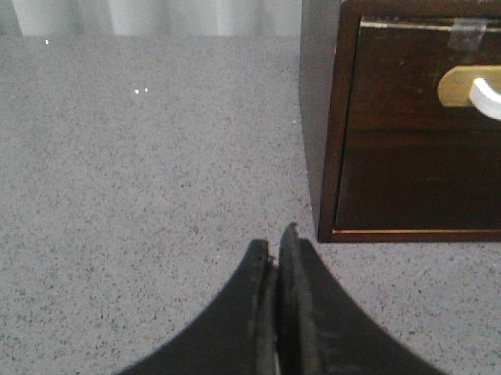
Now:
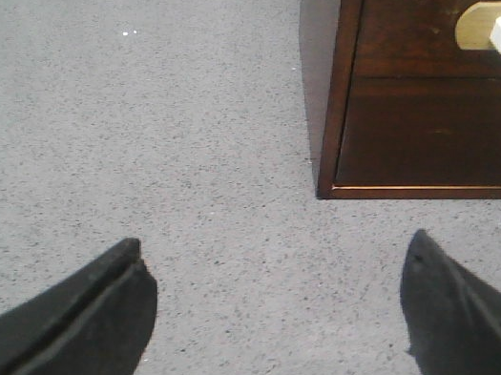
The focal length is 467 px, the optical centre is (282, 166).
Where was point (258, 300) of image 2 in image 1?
hidden
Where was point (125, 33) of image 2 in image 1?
[137, 91]
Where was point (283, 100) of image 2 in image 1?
[284, 151]
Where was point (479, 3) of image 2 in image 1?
[456, 67]
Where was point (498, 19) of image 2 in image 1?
[475, 80]
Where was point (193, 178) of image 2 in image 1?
[200, 224]
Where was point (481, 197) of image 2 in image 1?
[472, 241]
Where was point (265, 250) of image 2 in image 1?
hidden
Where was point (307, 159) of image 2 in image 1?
[308, 205]
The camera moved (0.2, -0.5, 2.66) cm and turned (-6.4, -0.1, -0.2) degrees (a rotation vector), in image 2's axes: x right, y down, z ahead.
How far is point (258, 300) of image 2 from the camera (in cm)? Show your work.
In image 1: hidden, so can't triangulate
Depth ≈ 31.0 cm
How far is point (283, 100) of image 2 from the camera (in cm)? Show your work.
In image 1: (284, 151)
Lens distortion: small
With the camera's turn undone = (284, 151) rotated by (6.4, 0.1, 0.2) degrees = (285, 98)
Parallax in x = 285 - 283 = 2 px, too small to triangulate
Depth ≈ 46.5 cm
